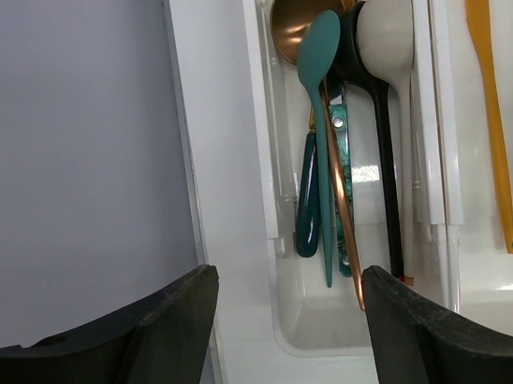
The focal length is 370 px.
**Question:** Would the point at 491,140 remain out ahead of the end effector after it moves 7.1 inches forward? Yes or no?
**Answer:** No.

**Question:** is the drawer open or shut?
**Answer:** it's open

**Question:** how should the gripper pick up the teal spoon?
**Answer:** grasp it by its thin handle and lift it straight up so it doesn't drag the utensils next to it.

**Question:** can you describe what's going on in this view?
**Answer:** a two-fingered black gripper is hovering over an open white drawer with a light organizer inside. one compartment holds a bunch of long-handled utensils in teal, copper, black and pale grey, and an orange utensil lies in the section to the right. a plain grey surface fills the left side.

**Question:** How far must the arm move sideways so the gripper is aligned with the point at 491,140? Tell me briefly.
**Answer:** 5.1 inches to the right, approximately.

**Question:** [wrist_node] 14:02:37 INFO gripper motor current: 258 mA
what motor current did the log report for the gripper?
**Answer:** 258 mA

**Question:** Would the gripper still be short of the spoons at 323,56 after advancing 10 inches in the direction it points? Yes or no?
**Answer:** No.

